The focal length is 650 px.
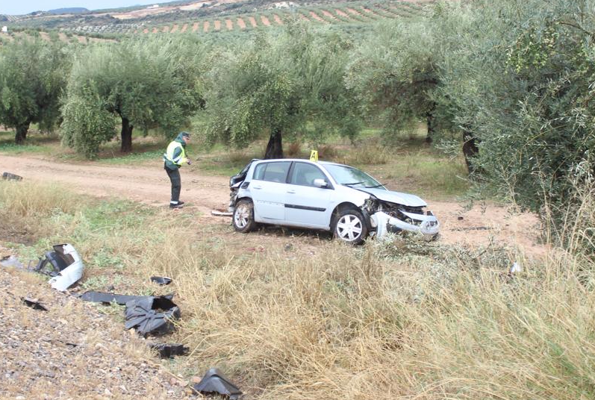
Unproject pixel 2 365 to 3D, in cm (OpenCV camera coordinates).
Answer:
(-263, 147, 575)

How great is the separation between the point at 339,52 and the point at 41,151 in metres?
14.7

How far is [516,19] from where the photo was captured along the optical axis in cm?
794

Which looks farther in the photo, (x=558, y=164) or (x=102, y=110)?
(x=102, y=110)

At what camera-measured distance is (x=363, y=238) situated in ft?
35.1

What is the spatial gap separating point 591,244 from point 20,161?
24808mm

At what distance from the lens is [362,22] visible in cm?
6152

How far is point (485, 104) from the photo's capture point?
8253 millimetres

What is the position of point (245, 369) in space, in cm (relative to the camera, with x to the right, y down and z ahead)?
(-51, 164, 644)

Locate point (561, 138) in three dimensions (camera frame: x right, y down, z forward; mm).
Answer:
(2987, -708, 7596)

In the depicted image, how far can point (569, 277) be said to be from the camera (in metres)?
4.87

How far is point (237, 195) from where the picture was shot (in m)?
12.6

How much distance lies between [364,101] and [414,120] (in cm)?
202

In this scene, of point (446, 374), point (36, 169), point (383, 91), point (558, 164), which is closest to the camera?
point (446, 374)

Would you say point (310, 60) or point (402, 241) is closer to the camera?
point (402, 241)

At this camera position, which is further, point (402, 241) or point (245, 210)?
point (245, 210)

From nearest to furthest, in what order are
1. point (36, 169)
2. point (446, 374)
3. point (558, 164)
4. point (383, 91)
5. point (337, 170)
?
point (446, 374)
point (558, 164)
point (337, 170)
point (383, 91)
point (36, 169)

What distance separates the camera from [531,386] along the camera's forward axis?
4.25 meters

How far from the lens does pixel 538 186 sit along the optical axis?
779 cm

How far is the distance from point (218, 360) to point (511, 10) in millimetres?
5498

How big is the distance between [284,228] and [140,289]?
416cm

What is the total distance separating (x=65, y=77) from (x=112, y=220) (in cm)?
1898

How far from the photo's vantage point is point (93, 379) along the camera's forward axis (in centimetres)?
592
